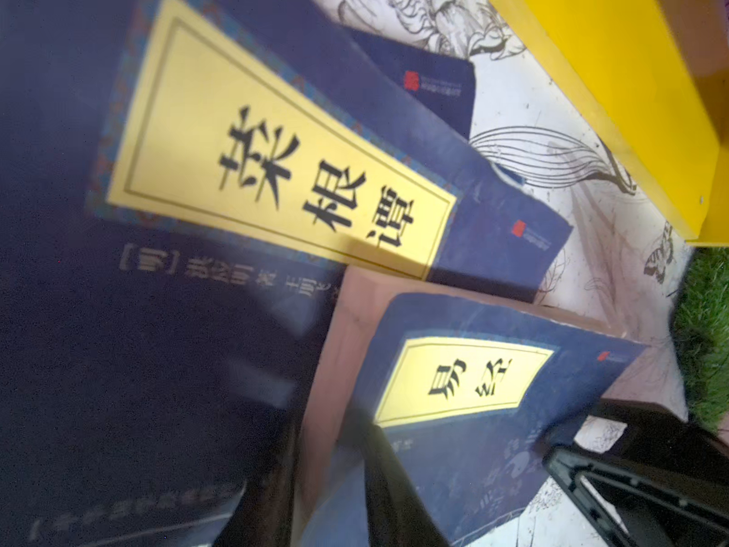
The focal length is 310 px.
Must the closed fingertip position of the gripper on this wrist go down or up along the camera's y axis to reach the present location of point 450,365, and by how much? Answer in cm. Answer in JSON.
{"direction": "up", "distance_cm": 2.0}

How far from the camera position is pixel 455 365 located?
110 millimetres

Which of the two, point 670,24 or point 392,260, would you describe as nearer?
point 392,260

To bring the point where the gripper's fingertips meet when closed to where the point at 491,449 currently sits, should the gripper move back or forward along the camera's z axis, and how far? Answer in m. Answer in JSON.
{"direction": "forward", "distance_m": 0.059}

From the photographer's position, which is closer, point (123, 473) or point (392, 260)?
point (123, 473)

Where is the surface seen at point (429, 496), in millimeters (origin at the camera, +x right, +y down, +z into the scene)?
(26, 87, 134)

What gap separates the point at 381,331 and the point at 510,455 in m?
0.13

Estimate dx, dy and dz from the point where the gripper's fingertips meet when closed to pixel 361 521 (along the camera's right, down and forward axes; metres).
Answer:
(0.011, 0.030, 0.012)

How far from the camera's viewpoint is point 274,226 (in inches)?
2.63

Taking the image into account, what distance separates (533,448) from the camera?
7.19 inches

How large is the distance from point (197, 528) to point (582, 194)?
29.5cm

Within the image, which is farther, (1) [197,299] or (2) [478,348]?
(2) [478,348]

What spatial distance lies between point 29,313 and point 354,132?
69mm

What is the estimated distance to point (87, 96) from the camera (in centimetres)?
3.9

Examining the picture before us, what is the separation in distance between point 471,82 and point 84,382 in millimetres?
161

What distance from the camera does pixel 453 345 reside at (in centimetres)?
10.5

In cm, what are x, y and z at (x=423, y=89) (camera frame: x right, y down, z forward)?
(2.2, -6.7, 12.2)

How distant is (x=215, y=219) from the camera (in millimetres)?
57

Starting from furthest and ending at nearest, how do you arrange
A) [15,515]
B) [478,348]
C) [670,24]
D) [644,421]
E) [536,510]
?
1. [670,24]
2. [536,510]
3. [644,421]
4. [478,348]
5. [15,515]

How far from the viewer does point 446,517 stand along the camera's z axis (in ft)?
0.49

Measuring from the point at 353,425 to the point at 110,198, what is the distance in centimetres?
7.6

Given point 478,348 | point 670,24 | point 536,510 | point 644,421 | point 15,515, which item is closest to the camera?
point 15,515

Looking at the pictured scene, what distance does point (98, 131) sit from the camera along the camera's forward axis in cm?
4.1

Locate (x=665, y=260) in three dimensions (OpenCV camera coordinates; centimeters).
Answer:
(31.6, -1.4, 36.9)

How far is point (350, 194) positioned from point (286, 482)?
0.217 ft

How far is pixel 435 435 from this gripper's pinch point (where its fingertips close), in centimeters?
4.7

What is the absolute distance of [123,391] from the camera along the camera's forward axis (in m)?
0.06
